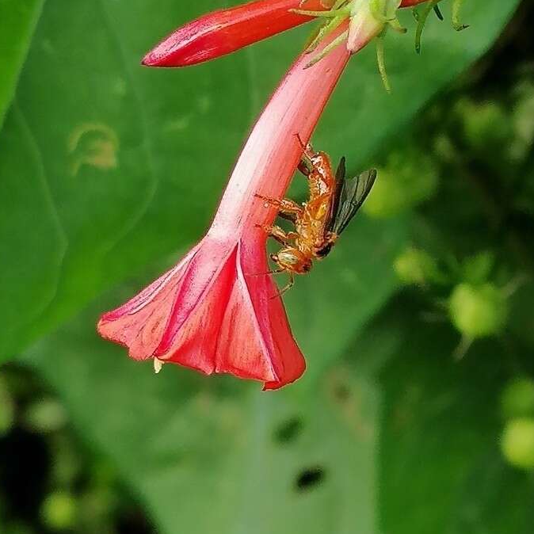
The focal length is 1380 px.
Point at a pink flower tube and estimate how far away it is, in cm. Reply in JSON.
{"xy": [234, 254], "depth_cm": 11.5}
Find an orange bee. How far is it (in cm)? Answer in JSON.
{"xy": [315, 212], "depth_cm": 13.0}
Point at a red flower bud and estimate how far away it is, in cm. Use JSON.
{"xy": [268, 20], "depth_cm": 11.1}
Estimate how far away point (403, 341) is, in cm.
19.4
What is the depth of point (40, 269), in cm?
14.2
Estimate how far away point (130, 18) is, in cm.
14.1
